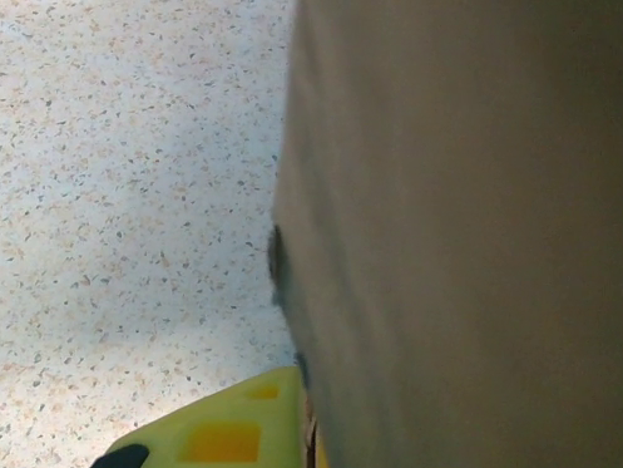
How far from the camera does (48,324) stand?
0.238m

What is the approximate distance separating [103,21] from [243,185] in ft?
0.492

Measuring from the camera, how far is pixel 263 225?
276 millimetres

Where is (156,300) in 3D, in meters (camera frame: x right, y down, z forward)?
(-0.080, 0.034, 0.251)

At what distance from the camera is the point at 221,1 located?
332 mm

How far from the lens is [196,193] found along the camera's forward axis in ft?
0.906

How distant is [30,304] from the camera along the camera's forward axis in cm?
24.0

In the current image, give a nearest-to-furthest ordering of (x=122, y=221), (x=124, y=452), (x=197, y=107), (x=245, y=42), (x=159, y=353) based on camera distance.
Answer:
(x=124, y=452) < (x=159, y=353) < (x=122, y=221) < (x=197, y=107) < (x=245, y=42)

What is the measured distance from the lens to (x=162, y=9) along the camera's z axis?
322 millimetres

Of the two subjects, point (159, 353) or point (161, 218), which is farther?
point (161, 218)

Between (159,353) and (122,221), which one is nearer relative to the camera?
(159,353)

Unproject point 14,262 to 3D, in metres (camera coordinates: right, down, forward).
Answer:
(-0.152, 0.015, 0.246)

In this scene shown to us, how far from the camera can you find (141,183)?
0.896 feet

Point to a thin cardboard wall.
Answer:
(489, 216)

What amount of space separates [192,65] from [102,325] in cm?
17.0

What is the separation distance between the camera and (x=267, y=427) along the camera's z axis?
2.79 inches

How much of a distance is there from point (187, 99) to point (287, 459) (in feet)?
0.885

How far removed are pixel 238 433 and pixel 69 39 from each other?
1.022 ft
